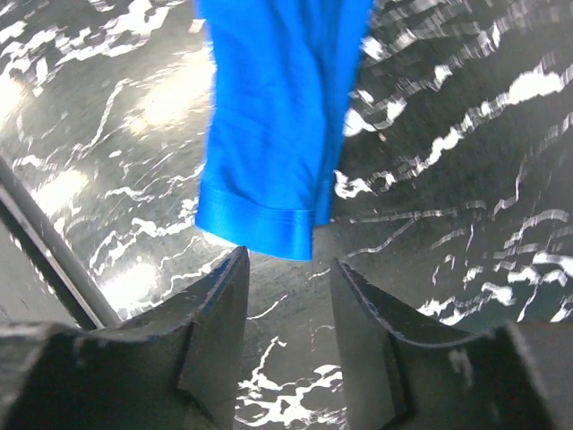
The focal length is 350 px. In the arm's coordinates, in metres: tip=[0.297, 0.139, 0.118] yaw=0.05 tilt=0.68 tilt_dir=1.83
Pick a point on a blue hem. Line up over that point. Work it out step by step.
Blue hem: at (279, 233)
Where the gripper would land: (302, 231)
Offset right in the image: about -0.014 m
Offset up in the image: about -0.002 m
Image right, in the arm's axes = (cos(yaw), sin(yaw)) = (cos(0.05), sin(0.05)) = (0.999, 0.050)
Image up, in the arm's axes = (-sin(yaw), cos(yaw)) = (-0.050, 0.999)
Move = offset right * image right + offset up * image up = -0.014 * (0.999, 0.050) + (-0.002) * (-0.050, 0.999) = (-0.014, -0.003) m
New position = tip + move = (0.297, 0.139) + (-0.014, -0.003) = (0.283, 0.136) m
Length of the move = sqrt((-0.014)^2 + (-0.003)^2) = 0.014 m
Lined up already (within 0.02 m)? 0.014 < 0.02, so yes
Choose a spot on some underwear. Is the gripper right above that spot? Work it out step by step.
Underwear: at (287, 54)
Where the gripper would land: (302, 231)
Offset right in the image: about -0.011 m
Offset up in the image: about 0.101 m
Image right, in the arm's axes = (cos(yaw), sin(yaw)) = (cos(0.05), sin(0.05)) = (0.999, 0.050)
Image up, in the arm's axes = (-sin(yaw), cos(yaw)) = (-0.050, 0.999)
Move = offset right * image right + offset up * image up = -0.011 * (0.999, 0.050) + 0.101 * (-0.050, 0.999) = (-0.016, 0.100) m
New position = tip + move = (0.297, 0.139) + (-0.016, 0.100) = (0.281, 0.239) m
Length of the move = sqrt((-0.016)^2 + 0.100^2) = 0.101 m
Lined up (within 0.02 m)? 0.101 >= 0.02, so no
